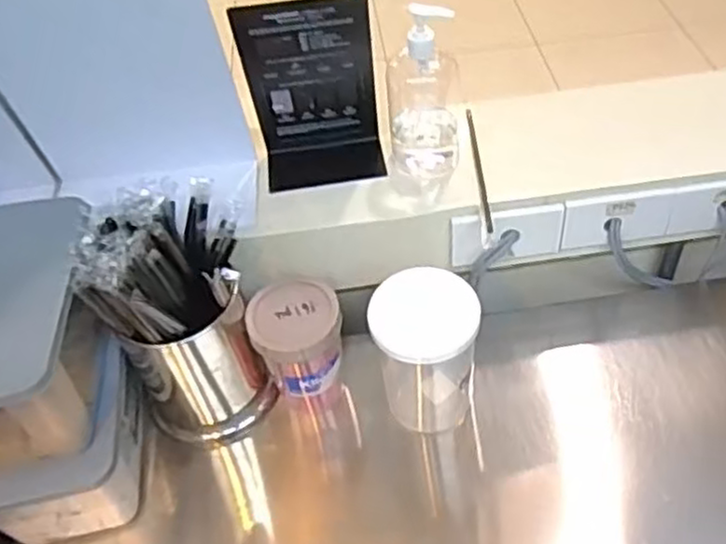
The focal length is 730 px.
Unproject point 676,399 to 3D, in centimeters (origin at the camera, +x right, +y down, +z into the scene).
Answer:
(32.3, 13.2, 73.9)

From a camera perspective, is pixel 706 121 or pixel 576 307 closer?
pixel 706 121

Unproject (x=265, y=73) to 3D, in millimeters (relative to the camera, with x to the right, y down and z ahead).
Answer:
(-94, -193, 703)

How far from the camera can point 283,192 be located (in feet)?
2.55

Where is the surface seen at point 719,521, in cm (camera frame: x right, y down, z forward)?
(32.9, 23.0, 66.7)

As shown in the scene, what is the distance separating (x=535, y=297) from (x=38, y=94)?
1.914 feet

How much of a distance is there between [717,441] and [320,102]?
1.728 feet

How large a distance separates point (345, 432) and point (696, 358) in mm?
397

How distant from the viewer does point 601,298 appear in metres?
0.85

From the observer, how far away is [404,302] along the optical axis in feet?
2.21

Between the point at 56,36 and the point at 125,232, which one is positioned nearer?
the point at 125,232

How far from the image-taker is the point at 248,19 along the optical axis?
0.65 metres

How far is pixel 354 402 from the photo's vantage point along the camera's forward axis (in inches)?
33.15

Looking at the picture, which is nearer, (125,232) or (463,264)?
(125,232)

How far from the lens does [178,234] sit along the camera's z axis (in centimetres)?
68.0

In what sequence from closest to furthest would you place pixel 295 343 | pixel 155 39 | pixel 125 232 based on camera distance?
pixel 125 232 → pixel 295 343 → pixel 155 39

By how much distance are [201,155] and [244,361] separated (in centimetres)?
32.5

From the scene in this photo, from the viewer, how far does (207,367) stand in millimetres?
702

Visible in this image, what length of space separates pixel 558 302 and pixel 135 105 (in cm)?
55.2

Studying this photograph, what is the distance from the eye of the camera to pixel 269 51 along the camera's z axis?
0.68 metres

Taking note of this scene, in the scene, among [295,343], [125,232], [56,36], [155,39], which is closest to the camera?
[125,232]

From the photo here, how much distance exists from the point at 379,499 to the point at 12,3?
0.66 m

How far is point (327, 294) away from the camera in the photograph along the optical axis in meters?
0.71
